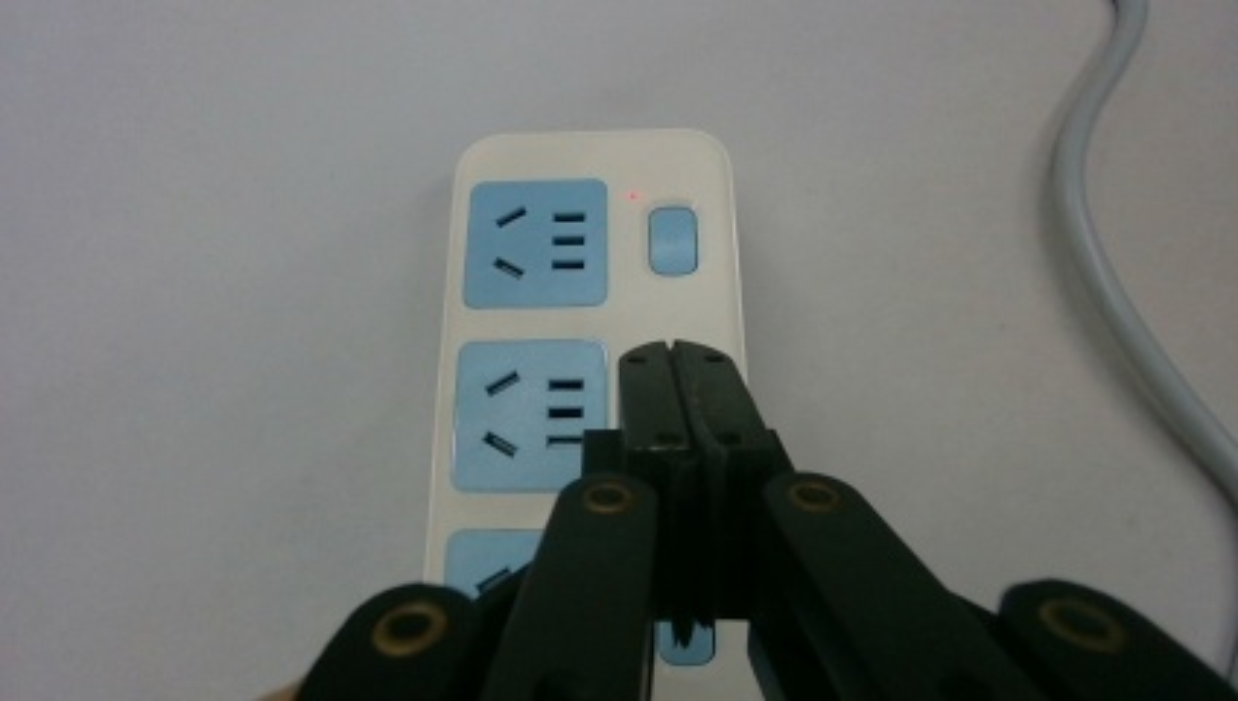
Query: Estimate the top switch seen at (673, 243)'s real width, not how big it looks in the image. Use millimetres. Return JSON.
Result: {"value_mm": 11}
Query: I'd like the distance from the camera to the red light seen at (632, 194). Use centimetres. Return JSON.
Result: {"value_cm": 15.7}
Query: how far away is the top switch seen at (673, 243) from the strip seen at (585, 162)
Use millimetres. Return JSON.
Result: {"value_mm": 32}
